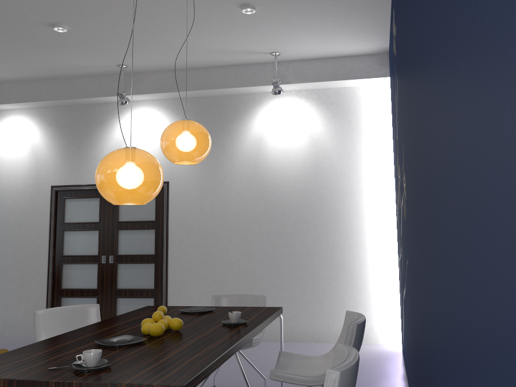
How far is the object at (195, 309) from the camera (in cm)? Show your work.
Endpoints: (179, 310), (214, 309)
True span: about 26.2 cm
Apparent span = sqrt((214 - 179)^2 + (310 - 309)^2) = 35 px
Focal length: about 510 px
Depth = focal length * true span / apparent span = 510 * 26.2 / 35 = 381.8 cm
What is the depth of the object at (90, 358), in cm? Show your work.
Endpoints: (75, 357), (101, 357)
True span: about 11.2 cm
Apparent span = 101 - 75 = 26 px
Depth = focal length * true span / apparent span = 510 * 11.2 / 26 = 219.7 cm
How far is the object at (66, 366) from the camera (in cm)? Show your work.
Endpoints: (48, 369), (83, 362)
True span: about 16.2 cm
Apparent span = sqrt((83 - 48)^2 + (369 - 362)^2) = 36 px
Depth = focal length * true span / apparent span = 510 * 16.2 / 36 = 229.5 cm
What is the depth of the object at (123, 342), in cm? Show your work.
Endpoints: (100, 345), (145, 337)
True span: about 24.7 cm
Apparent span = sqrt((145 - 100)^2 + (345 - 337)^2) = 46 px
Depth = focal length * true span / apparent span = 510 * 24.7 / 46 = 273.8 cm
